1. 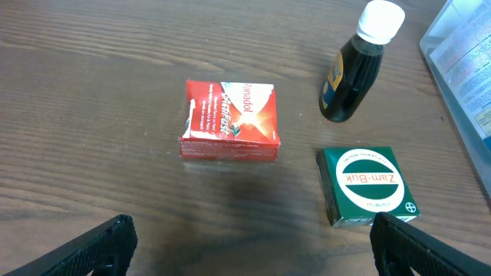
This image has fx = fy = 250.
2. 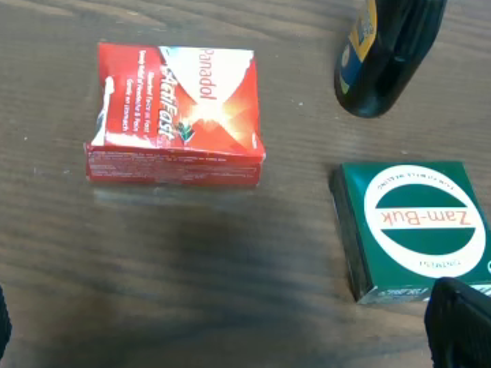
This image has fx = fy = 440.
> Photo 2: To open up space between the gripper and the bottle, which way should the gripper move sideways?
left
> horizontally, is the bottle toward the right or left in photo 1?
right
